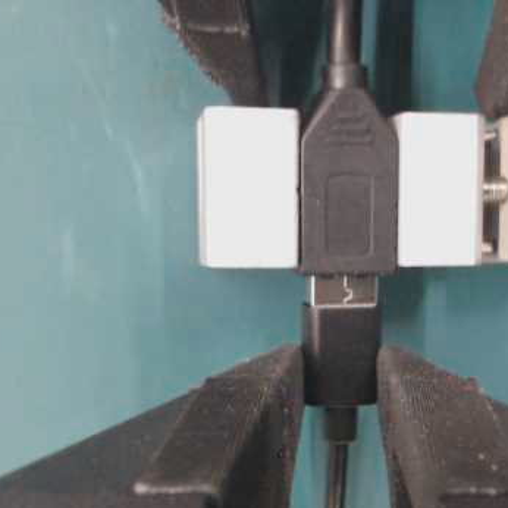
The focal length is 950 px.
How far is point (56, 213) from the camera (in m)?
0.167
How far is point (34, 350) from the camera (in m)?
0.169
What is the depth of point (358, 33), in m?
0.165
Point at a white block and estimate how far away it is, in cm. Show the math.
Position in the image: (250, 146)
Opposite edges: (248, 107), (248, 267)
Size in the image = 267 - 107 = 160 px
Real size ≈ 2.7 cm
Distance = focal length × real size / size in the image = 950 × 2.7 / 160 = 16.0 cm
